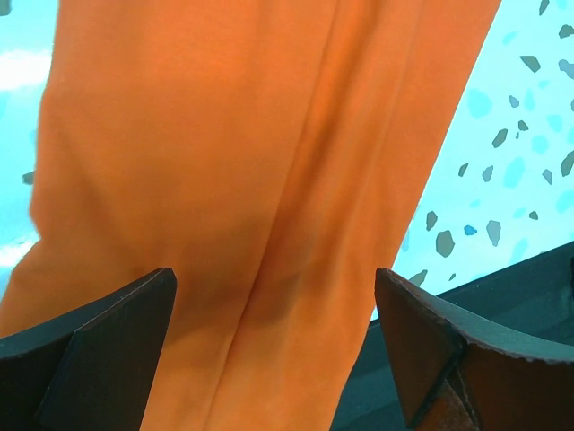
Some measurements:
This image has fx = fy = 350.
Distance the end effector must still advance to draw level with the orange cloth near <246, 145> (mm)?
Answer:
51
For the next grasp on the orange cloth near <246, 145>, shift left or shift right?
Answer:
left
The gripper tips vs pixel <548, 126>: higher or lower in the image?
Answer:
lower
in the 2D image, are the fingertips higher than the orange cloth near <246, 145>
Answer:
no
